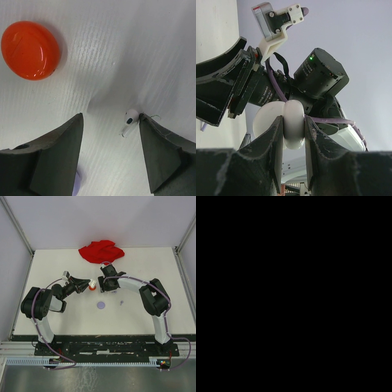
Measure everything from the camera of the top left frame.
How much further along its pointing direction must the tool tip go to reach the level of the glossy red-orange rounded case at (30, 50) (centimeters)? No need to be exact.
3 centimeters.

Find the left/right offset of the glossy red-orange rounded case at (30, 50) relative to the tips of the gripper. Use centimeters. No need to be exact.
Left 6 centimeters.

